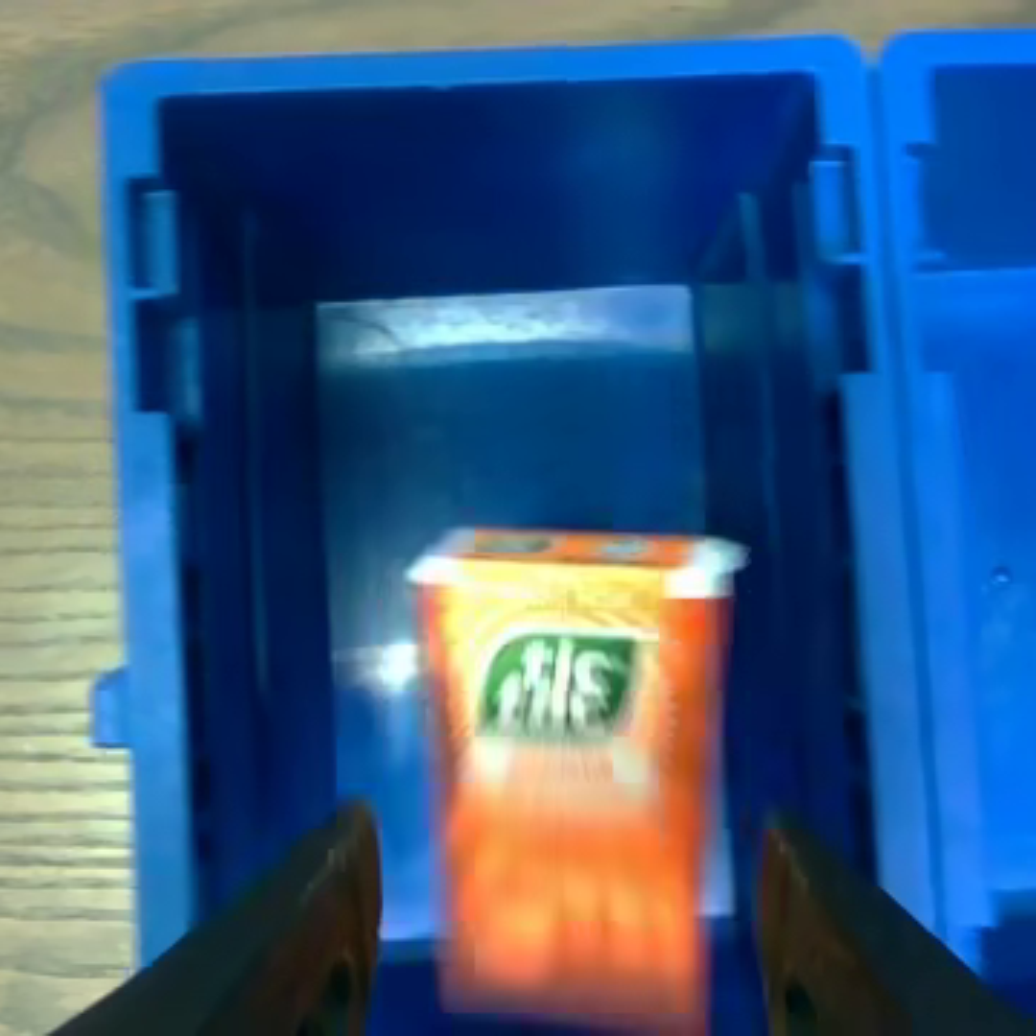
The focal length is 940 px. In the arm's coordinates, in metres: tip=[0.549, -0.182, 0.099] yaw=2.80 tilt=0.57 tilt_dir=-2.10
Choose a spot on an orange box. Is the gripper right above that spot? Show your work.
Orange box: at (574, 752)
Spot straight below the gripper: (531, 779)
Gap right in the image: about 0.007 m
Gap up in the image: about 0.005 m
Image right, in the arm's axes = (cos(yaw), sin(yaw)) = (cos(2.80), sin(2.80)) = (-0.942, 0.335)
Image up, in the arm's axes = (-sin(yaw), cos(yaw)) = (-0.335, -0.942)
Move = gap right * image right + gap up * image up = 0.007 * (-0.942, 0.335) + 0.005 * (-0.335, -0.942) = (-0.008, -0.002) m
Target = tip + move = (0.549, -0.182) + (-0.008, -0.002) = (0.541, -0.184) m
Distance to move = sqrt((-0.008)^2 + (-0.002)^2) = 0.008 m
Lined up (within 0.02 m)? 0.008 < 0.02, so yes
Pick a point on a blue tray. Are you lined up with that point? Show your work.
Blue tray: at (513, 90)
Spot straight below the gripper: (531, 779)
Gap right in the image: about -0.005 m
Gap up in the image: about 0.094 m
Image right, in the arm's axes = (cos(yaw), sin(yaw)) = (cos(2.80), sin(2.80)) = (-0.942, 0.335)
Image up, in the arm's axes = (-sin(yaw), cos(yaw)) = (-0.335, -0.942)
Move = gap right * image right + gap up * image up = -0.005 * (-0.942, 0.335) + 0.094 * (-0.335, -0.942) = (-0.027, -0.090) m
Target = tip + move = (0.549, -0.182) + (-0.027, -0.090) = (0.522, -0.272) m
Distance to move = sqrt((-0.027)^2 + (-0.090)^2) = 0.094 m
Lined up (within 0.02 m)? 0.094 >= 0.02, so no
